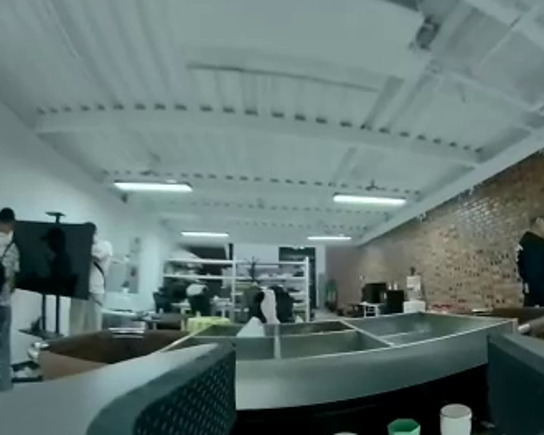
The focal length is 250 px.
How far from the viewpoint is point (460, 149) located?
8.582 feet

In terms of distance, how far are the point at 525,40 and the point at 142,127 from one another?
360.3 centimetres

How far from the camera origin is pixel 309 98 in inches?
89.25

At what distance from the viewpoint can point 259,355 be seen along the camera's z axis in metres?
0.58

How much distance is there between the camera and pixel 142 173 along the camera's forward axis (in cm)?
402.4

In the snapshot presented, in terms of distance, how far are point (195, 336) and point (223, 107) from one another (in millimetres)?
2428

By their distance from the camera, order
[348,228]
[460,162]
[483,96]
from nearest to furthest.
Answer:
1. [483,96]
2. [460,162]
3. [348,228]

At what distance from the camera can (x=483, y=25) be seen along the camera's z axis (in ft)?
3.46

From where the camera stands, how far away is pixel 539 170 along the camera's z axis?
162.3 centimetres

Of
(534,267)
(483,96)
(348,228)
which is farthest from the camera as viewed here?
(348,228)

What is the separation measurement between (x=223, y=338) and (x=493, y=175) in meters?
3.56

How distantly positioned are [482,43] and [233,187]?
12.716ft

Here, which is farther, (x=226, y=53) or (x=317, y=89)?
(x=317, y=89)

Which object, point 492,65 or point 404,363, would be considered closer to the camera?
point 404,363

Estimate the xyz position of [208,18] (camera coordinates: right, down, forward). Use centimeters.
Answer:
(-44.0, -110.1, 127.0)

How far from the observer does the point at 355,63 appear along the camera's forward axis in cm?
142.9

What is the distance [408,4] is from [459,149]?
241.9 centimetres

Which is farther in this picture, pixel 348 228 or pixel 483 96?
pixel 348 228

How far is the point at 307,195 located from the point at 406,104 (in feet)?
8.16

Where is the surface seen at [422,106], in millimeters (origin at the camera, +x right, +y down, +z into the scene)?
(1426, -1157, 2044)

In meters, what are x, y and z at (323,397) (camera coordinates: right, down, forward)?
(0.064, 0.296, 0.353)

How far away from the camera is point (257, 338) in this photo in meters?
0.59

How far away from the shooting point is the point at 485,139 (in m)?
2.28
